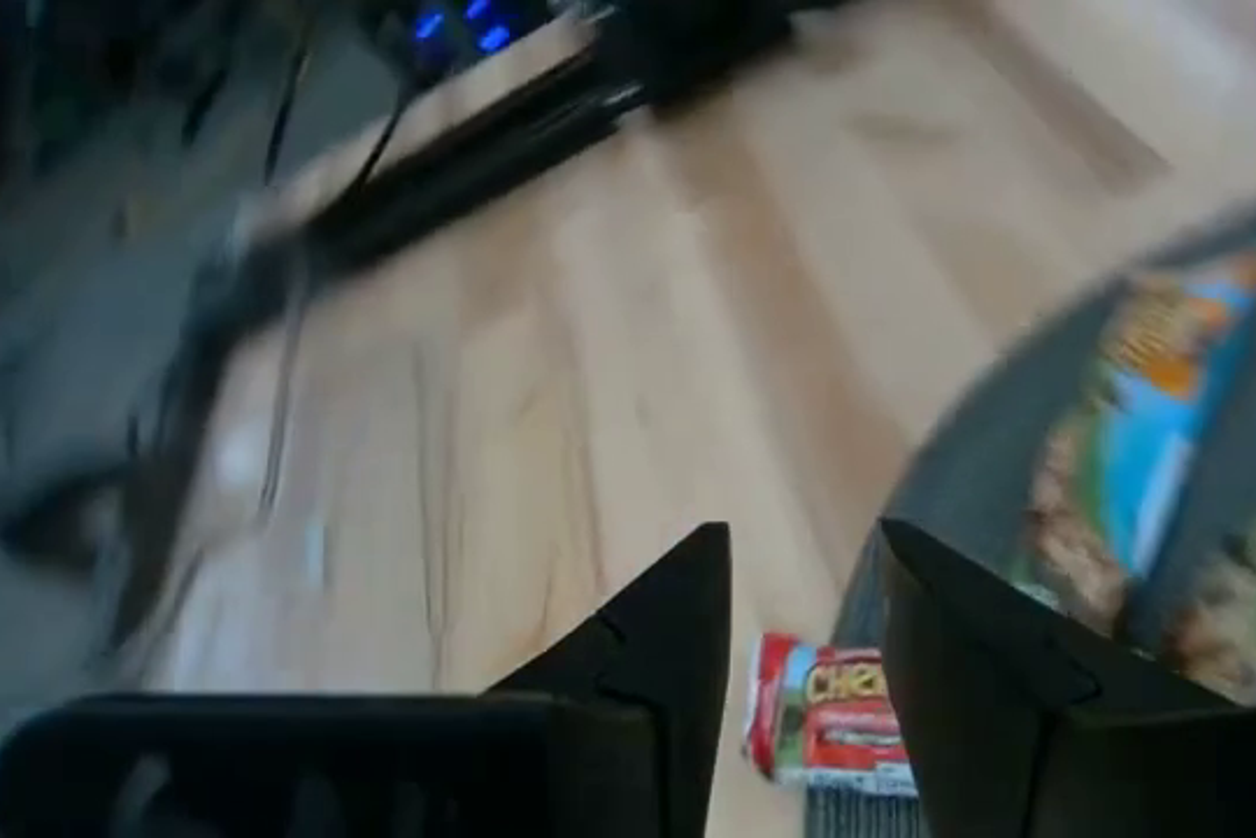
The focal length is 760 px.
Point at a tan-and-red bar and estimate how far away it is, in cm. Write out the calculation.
Position in the image: (831, 727)
Endpoints: (828, 784), (844, 648)
Size in pixels = sqrt((844 - 828)**2 + (784 - 648)**2) = 137 px
Physical size ~ 3.5 cm
Depth = focal length * physical size / size in pixels = 760 * 3.5 / 137 = 19.4 cm
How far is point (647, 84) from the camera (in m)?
0.395
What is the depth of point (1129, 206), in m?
0.258
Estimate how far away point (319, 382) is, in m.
0.411
